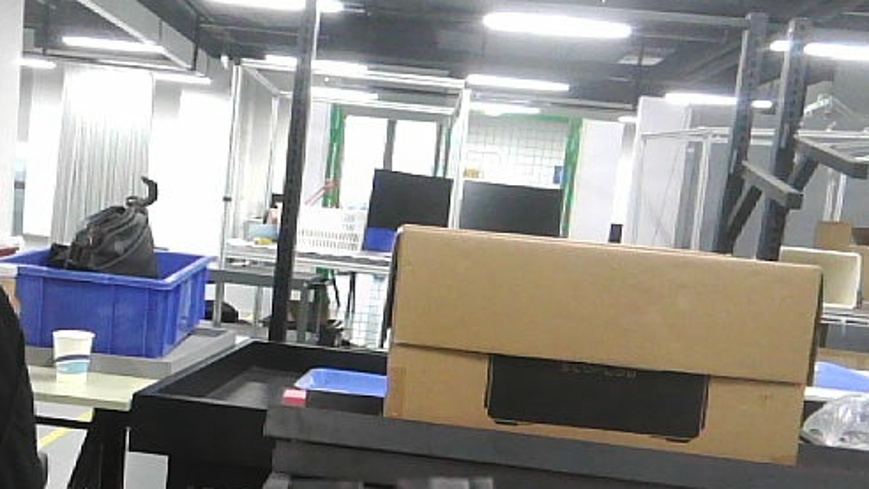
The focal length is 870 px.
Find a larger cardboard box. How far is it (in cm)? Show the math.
Position in the image: (546, 336)
Edges: (392, 317), (810, 366)
Apparent span = √((810 − 392)² + (366 − 317)²) = 421 px
Actual span ≈ 46.6 cm
Distance = focal length × actual span / apparent span = 870 × 46.6 / 421 = 96.3 cm
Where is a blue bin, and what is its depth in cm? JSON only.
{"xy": [138, 316], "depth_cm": 166.4}
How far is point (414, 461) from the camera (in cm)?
97.9
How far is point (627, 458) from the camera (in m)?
0.96
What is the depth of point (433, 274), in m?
0.98
